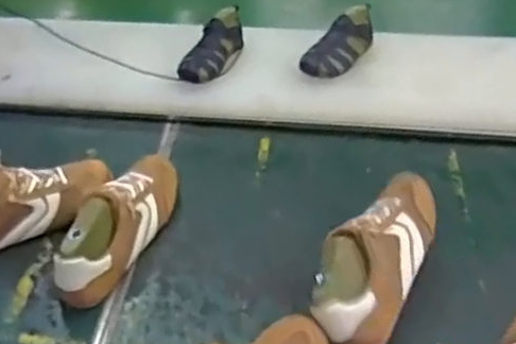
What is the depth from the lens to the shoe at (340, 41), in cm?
111.2
